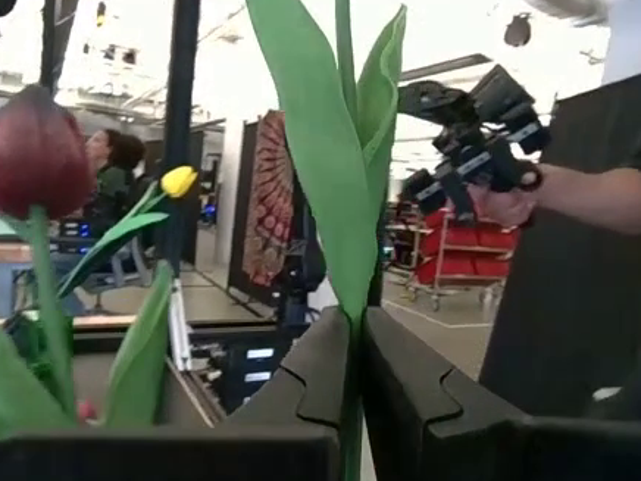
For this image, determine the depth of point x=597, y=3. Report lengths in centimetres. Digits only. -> 314.3
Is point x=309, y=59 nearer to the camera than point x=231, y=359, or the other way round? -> point x=309, y=59
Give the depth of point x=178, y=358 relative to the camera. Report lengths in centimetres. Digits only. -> 68.7
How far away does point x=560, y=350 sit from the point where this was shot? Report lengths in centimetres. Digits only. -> 205.5
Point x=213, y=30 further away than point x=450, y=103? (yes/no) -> Yes.
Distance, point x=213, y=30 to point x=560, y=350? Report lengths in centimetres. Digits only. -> 405.2
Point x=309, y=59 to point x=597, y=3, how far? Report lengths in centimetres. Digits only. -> 384.2
